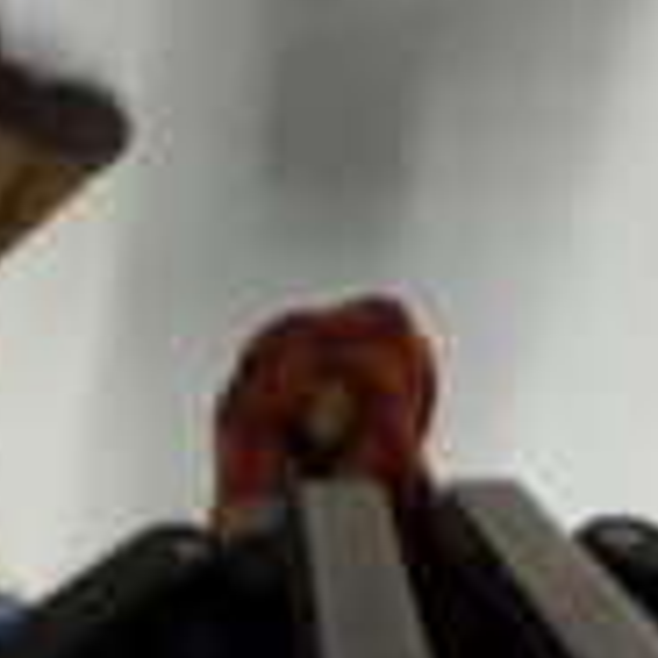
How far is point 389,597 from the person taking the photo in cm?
9.4

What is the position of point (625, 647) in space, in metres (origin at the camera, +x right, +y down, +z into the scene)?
(0.028, 0.030, 0.088)

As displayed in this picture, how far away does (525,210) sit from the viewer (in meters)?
0.302

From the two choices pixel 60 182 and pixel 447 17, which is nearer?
pixel 60 182

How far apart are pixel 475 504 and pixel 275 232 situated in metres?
0.184

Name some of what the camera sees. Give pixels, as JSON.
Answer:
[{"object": "red ball", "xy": [325, 404]}]

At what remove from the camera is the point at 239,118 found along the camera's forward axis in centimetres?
27.6

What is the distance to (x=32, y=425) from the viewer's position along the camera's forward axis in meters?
0.290

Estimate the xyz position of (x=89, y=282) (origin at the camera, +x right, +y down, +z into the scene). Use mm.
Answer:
(-80, -16, 281)

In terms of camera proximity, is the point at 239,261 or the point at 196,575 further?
the point at 239,261

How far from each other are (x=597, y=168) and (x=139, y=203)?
0.490 ft

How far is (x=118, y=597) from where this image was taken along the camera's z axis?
0.317ft

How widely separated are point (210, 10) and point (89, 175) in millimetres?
63

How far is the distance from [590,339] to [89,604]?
0.832 feet

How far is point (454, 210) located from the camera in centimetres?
29.8

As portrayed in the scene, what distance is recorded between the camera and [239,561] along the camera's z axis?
110 mm

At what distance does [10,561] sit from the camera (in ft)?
0.994

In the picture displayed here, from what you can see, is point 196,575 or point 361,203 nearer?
point 196,575
